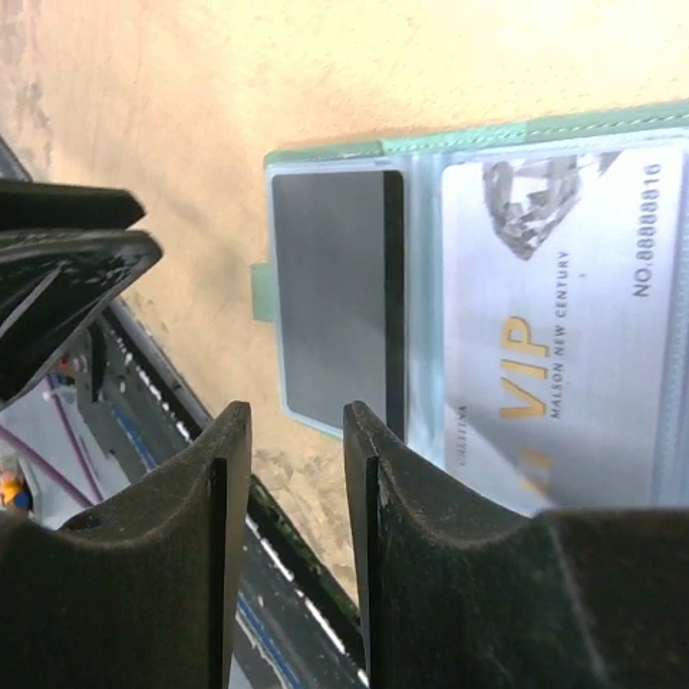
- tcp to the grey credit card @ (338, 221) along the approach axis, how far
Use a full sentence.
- For the fingertips to be even with the grey credit card @ (338, 221), the arm must advance 6 cm.
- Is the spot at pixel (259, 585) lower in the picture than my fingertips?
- Yes.
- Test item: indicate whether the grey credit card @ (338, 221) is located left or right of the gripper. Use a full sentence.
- Horizontally, the grey credit card @ (338, 221) is offset from the gripper to the right.
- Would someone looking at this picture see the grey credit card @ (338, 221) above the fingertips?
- Yes.
